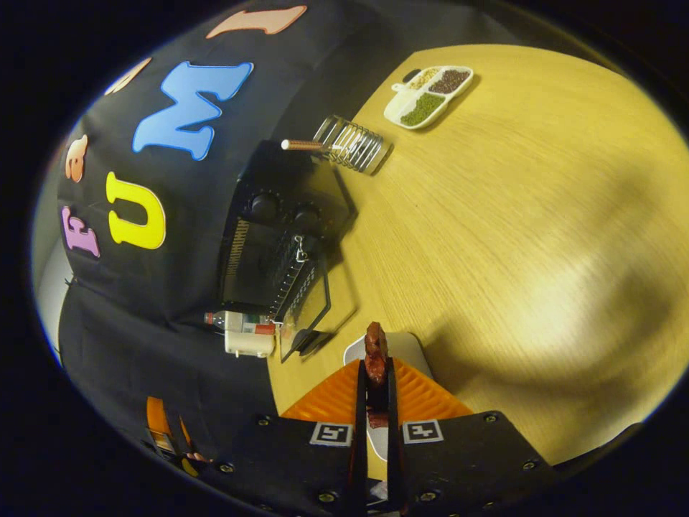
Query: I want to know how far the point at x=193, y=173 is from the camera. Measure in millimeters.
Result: Approximately 534 millimetres
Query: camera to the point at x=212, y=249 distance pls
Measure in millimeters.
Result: Approximately 773 millimetres
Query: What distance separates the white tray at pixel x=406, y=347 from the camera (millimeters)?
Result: Approximately 168 millimetres
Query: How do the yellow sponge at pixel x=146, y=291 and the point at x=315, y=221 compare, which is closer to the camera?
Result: Can't see any yellow sponge
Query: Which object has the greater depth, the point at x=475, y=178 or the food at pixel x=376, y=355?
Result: The point at x=475, y=178
